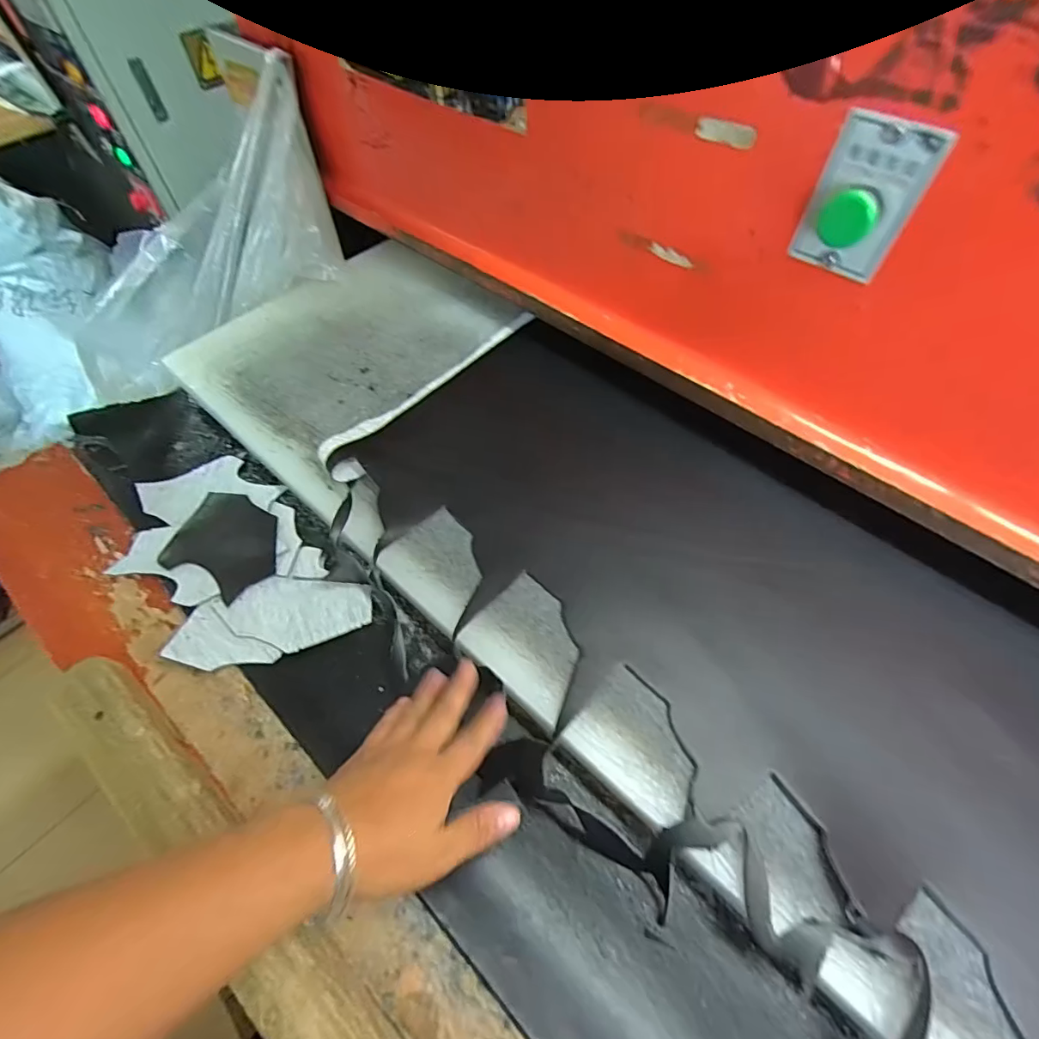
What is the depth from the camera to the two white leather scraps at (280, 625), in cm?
45.3
